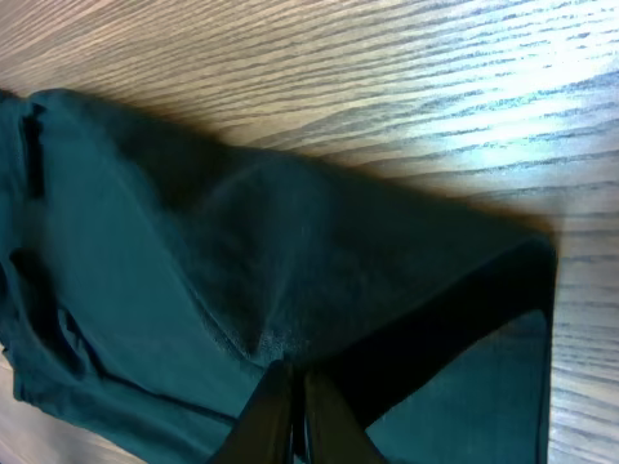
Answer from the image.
The surface at 442,84 and the surface at 159,379 are 32.6 cm apart.
The distance between the camera and the surface at 81,415 comes out to 44.3 cm.
The estimated distance from the surface at 98,31 to the surface at 81,415 is 38.6 cm.
